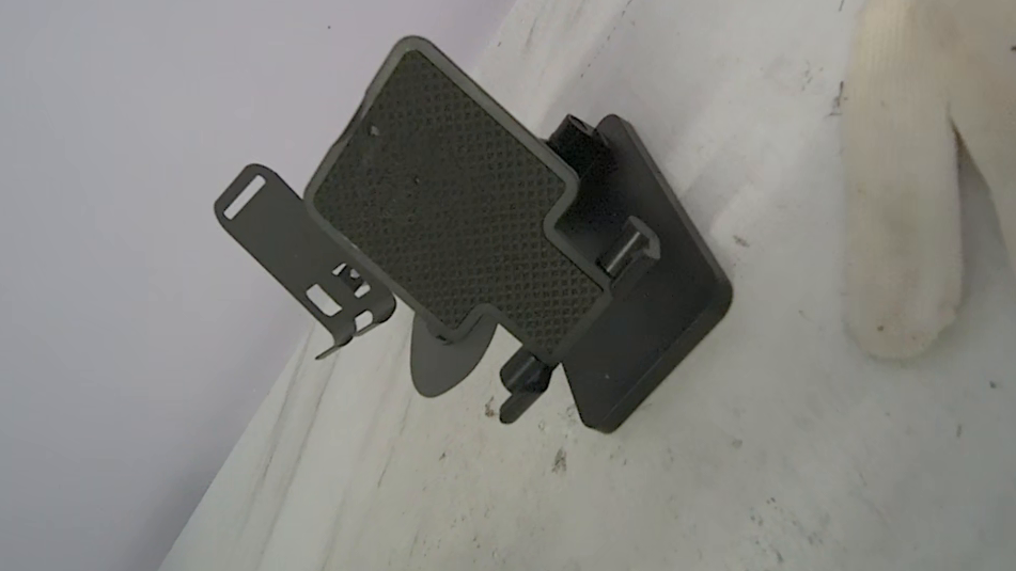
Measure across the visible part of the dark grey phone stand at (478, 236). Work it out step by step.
Actual size ≈ 12.8 cm
Opposite edges: (362, 101), (630, 413)
Size in pixels = √((630 - 362)² + (413 - 101)²) = 411 px
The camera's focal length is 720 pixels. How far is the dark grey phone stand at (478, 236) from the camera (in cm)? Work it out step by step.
Depth = focal length × actual size / size in pixels = 720 × 12.8 / 411 = 22.4 cm
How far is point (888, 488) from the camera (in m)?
0.175
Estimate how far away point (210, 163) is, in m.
0.477
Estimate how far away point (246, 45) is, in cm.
44.7
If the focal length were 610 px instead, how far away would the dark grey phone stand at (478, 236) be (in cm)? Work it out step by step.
Depth = focal length × actual size / size in pixels = 610 × 12.8 / 411 = 19.0 cm
